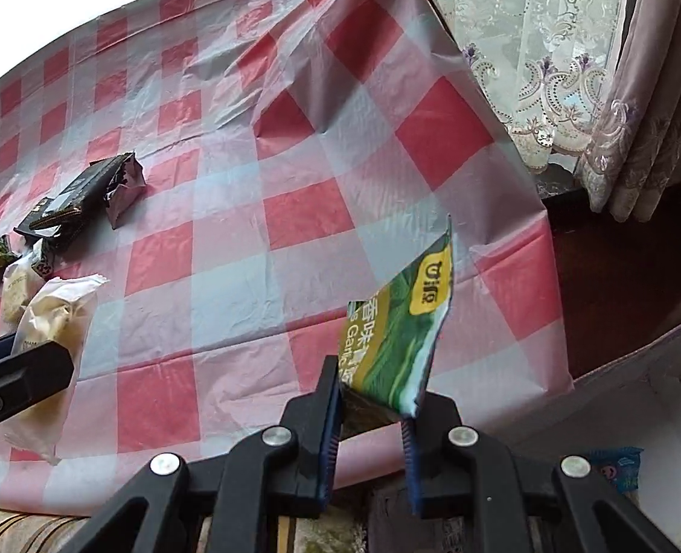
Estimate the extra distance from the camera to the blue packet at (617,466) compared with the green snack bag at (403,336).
It's 12.7 cm deeper.

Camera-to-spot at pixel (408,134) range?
Its depth is about 23.6 cm.

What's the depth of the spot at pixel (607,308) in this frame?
Close to 87.4 cm.

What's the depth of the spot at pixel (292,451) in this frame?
Close to 7.8 cm.

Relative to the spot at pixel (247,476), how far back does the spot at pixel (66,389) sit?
4.1 cm farther.

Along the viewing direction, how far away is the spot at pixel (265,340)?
Somewhere near 19.7 cm.

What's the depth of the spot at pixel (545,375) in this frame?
Maybe 16.1 cm.

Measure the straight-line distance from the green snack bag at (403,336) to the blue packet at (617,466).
The distance is about 28.7 cm.

